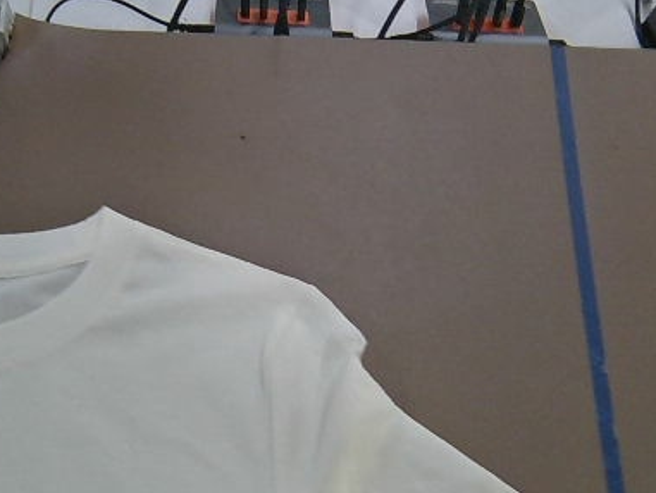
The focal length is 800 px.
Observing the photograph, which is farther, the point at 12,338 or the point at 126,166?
the point at 126,166

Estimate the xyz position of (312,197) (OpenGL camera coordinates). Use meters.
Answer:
(-0.010, 0.031, -0.507)

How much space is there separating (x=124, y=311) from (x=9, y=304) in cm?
6.8

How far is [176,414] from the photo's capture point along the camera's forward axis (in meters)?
0.44

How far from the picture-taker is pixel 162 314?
463 millimetres

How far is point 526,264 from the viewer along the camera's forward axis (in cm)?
50.8

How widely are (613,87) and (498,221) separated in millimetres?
136

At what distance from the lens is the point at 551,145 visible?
21.44 inches

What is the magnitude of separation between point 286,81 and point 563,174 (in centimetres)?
19.1

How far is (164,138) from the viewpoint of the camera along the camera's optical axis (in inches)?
20.08

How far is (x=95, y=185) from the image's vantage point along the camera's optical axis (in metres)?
0.49

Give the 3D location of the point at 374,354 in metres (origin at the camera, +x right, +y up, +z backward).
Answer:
(0.027, -0.064, -0.472)

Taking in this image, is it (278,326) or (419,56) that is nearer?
(278,326)

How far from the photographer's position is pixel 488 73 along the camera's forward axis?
56.1cm

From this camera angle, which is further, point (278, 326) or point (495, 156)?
point (495, 156)

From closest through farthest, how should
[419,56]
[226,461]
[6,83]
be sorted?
[226,461] < [6,83] < [419,56]

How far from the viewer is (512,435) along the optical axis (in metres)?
0.46

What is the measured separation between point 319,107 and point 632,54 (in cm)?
22.4

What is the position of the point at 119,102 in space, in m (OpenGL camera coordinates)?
(-0.136, 0.094, -0.516)

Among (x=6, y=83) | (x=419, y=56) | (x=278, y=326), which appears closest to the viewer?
(x=278, y=326)

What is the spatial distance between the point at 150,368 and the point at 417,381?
0.511ft

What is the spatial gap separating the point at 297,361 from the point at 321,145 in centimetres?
14.6

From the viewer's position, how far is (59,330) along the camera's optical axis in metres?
0.45
